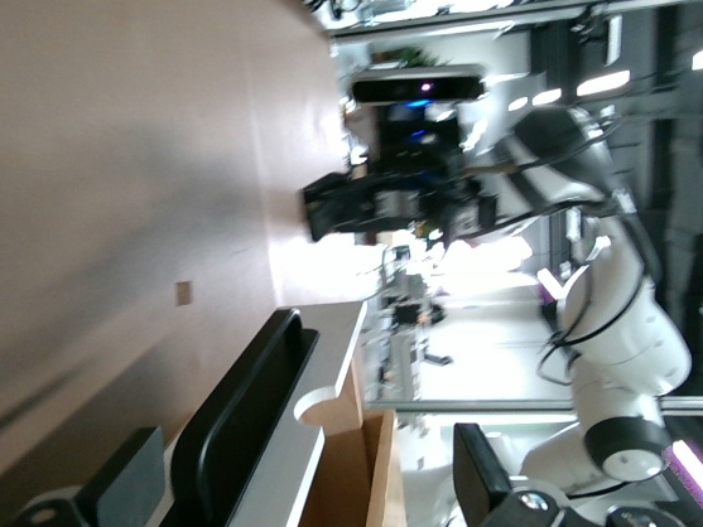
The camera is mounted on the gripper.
Work out how far the handle at <245, 414> is from the camera's viewpoint. (Unit: millimetres)
238 millimeters

Find the left/right offset of the handle at <245, 414> relative to the tips of the gripper. (Unit: millimetres)
left by 37 millimeters

